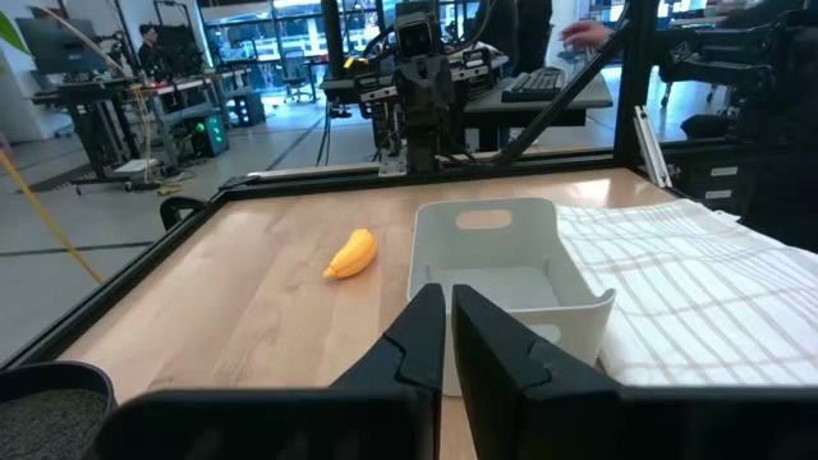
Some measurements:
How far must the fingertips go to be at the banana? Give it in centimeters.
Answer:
37 cm
